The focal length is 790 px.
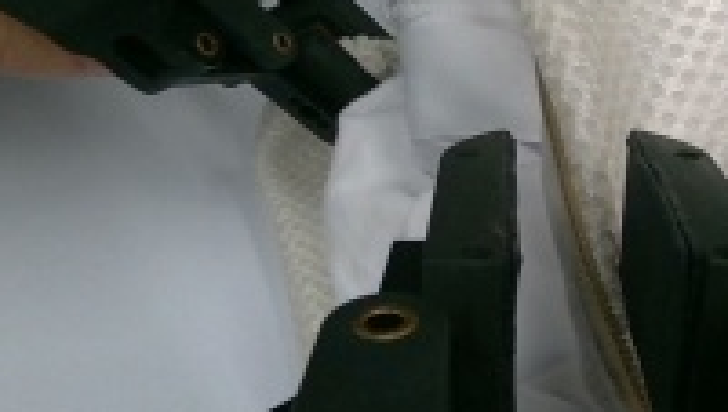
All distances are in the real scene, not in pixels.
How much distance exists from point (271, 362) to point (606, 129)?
0.132m

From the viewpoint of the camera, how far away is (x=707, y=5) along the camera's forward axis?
13.2 centimetres

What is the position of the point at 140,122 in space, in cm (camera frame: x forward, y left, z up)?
(25.5, 6.6, 2.6)

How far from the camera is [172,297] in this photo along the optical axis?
231 millimetres

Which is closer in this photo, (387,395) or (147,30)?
(387,395)

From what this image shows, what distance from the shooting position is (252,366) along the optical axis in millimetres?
222

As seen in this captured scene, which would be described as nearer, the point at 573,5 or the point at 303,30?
the point at 573,5

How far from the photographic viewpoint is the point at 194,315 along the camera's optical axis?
22.8 cm

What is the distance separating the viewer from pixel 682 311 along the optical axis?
7.2cm

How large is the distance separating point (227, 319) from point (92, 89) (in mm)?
88

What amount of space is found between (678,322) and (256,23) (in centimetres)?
12.2

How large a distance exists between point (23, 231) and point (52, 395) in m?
0.048

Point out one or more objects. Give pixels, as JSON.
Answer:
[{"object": "white cloth", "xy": [460, 100]}]

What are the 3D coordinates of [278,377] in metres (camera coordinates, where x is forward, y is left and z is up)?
(0.220, 0.021, -0.045)

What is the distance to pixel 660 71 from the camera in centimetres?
12.7

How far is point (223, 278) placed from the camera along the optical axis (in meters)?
0.232

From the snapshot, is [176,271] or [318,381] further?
[176,271]

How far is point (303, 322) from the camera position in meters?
0.216
